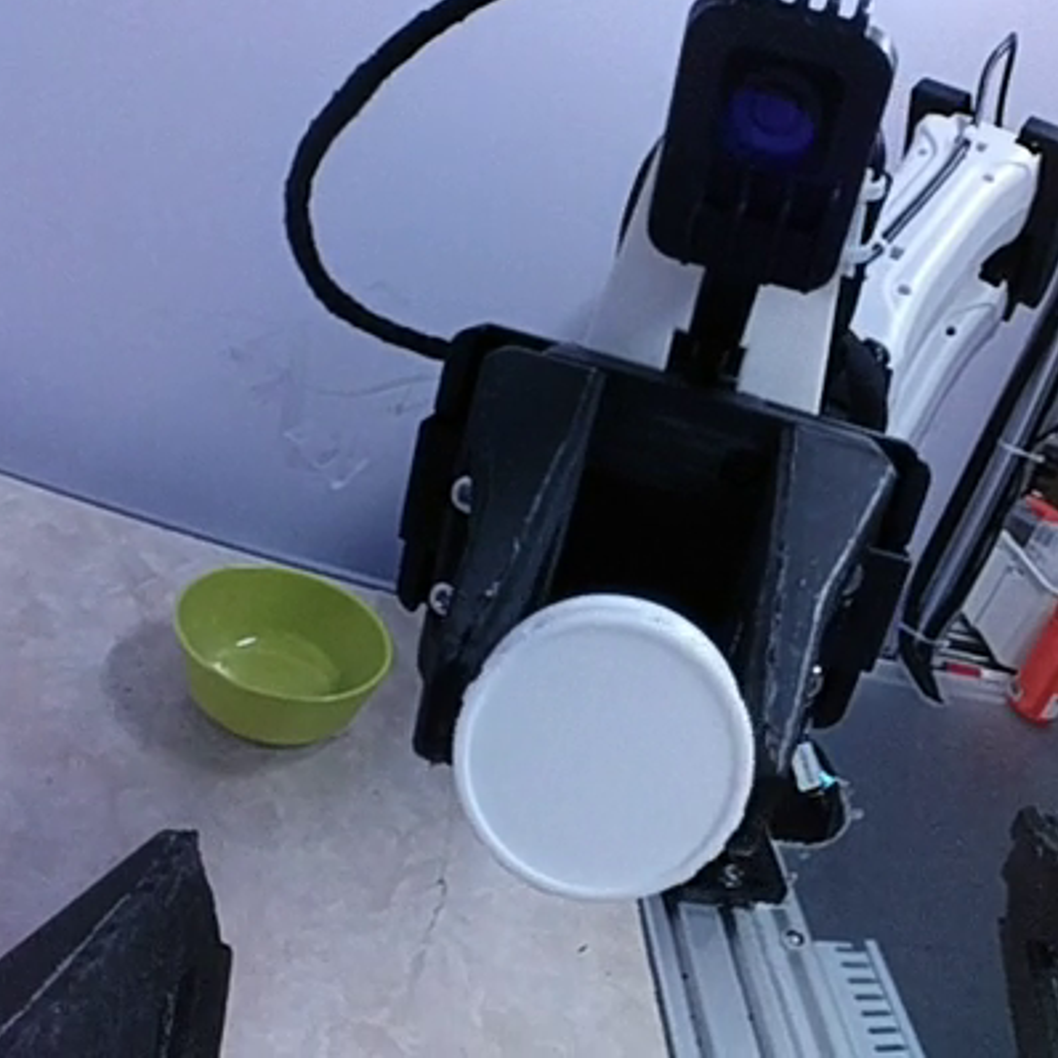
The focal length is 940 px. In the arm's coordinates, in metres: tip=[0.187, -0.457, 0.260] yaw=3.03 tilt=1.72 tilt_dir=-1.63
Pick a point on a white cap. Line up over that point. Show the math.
White cap: at (604, 740)
Going straight down, the gripper lands at: (610, 886)
Offset right in the image: about -0.008 m
Offset up in the image: about -0.004 m
Image right, in the arm's axes = (cos(yaw), sin(yaw)) = (cos(3.03), sin(3.03)) = (-0.994, 0.111)
Image up, in the arm's axes = (-sin(yaw), cos(yaw)) = (-0.111, -0.994)
Move = offset right * image right + offset up * image up = -0.008 * (-0.994, 0.111) + (-0.004) * (-0.111, -0.994) = (0.008, 0.003) m
Goal = tip + move = (0.187, -0.457) + (0.008, 0.003) = (0.195, -0.454) m
Distance to move = sqrt(0.008^2 + 0.003^2) = 0.009 m
Lined up before moving (within 0.02 m)? 0.009 < 0.02, so yes
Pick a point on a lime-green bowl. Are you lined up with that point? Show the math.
Lime-green bowl: at (285, 652)
Going straight down, the gripper lands at: (610, 886)
Offset right in the image: about -0.106 m
Offset up in the image: about 0.347 m
Image right, in the arm's axes = (cos(yaw), sin(yaw)) = (cos(3.03), sin(3.03)) = (-0.994, 0.111)
Image up, in the arm's axes = (-sin(yaw), cos(yaw)) = (-0.111, -0.994)
Move = offset right * image right + offset up * image up = -0.106 * (-0.994, 0.111) + 0.347 * (-0.111, -0.994) = (0.067, -0.357) m
Goal = tip + move = (0.187, -0.457) + (0.067, -0.357) = (0.254, -0.814) m
Distance to move = sqrt(0.067^2 + (-0.357)^2) = 0.363 m
Lined up (within 0.02 m)? 0.363 >= 0.02, so no
